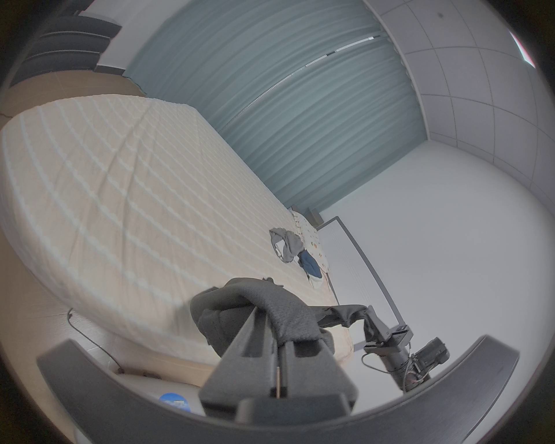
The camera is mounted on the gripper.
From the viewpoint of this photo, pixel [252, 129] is 146.7 cm away.
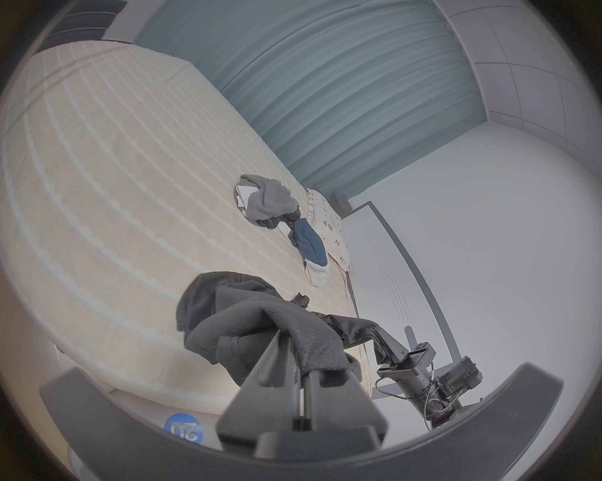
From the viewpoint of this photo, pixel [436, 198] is 103.1 cm away.
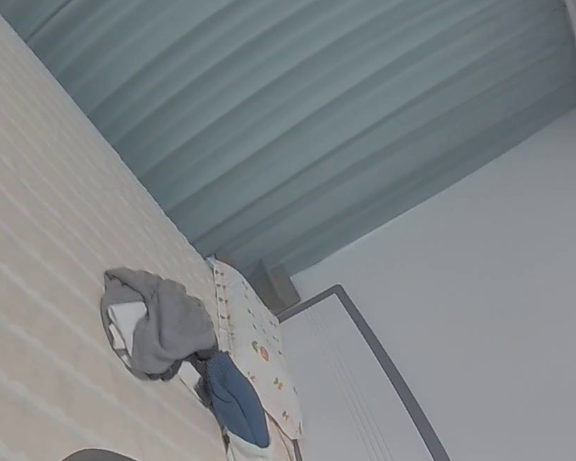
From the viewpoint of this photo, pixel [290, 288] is 190.8 cm away.
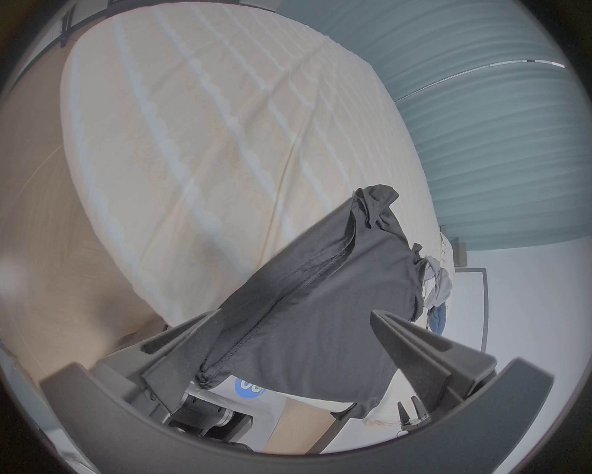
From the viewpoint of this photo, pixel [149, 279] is 9.8 cm away.
